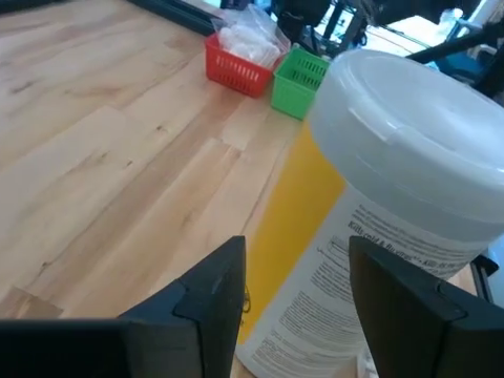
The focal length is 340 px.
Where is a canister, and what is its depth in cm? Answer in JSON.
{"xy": [407, 200], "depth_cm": 12.4}
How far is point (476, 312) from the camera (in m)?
0.061
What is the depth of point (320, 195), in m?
0.148
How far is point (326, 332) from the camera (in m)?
0.186
